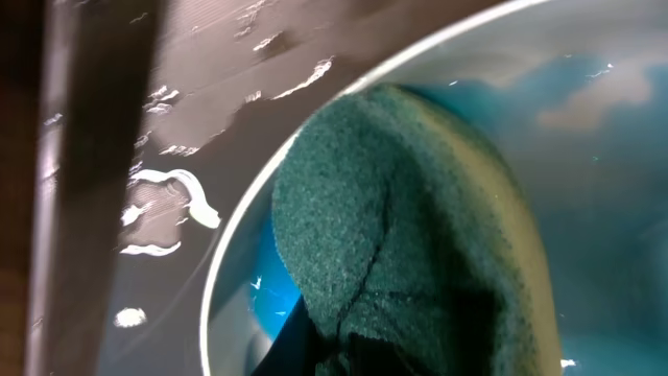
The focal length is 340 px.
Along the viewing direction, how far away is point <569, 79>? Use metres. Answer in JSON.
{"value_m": 0.07}
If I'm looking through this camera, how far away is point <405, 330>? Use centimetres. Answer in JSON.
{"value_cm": 7}
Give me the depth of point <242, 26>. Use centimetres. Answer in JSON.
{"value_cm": 8}
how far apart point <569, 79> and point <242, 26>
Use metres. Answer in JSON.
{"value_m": 0.08}
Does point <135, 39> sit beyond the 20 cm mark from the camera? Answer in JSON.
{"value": false}
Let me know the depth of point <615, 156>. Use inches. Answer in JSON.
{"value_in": 3}
